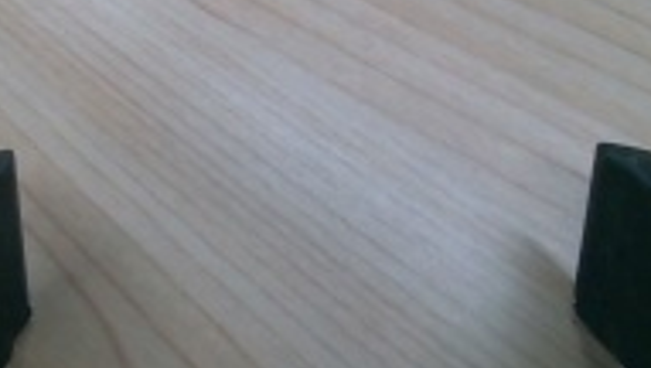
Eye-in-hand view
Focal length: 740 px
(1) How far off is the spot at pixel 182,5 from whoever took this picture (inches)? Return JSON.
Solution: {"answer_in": 4.9}
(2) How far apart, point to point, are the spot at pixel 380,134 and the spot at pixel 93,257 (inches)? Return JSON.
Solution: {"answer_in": 1.9}
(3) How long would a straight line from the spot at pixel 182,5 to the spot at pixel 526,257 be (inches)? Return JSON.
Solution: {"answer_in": 2.7}
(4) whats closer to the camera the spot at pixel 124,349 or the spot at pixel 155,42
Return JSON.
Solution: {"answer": "spot at pixel 124,349"}
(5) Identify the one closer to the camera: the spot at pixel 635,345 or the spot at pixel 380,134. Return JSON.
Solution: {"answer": "spot at pixel 635,345"}
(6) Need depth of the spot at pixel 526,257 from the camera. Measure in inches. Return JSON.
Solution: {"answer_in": 4.4}
